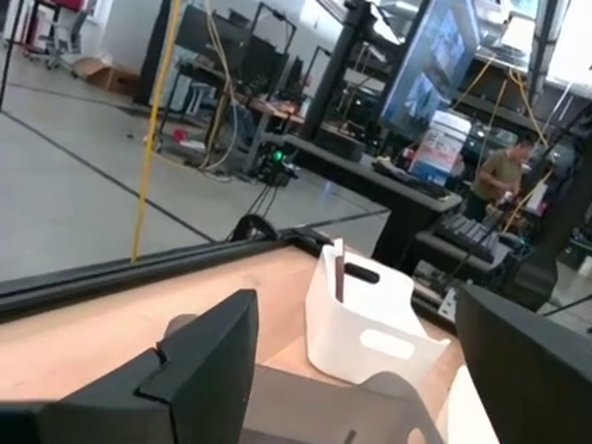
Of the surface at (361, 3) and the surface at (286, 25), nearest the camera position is the surface at (361, 3).
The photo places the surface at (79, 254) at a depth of 2.21 metres.
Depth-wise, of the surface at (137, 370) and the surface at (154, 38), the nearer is the surface at (137, 370).
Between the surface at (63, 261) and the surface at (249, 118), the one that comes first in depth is the surface at (63, 261).
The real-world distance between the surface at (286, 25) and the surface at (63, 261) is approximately 3.76 metres.
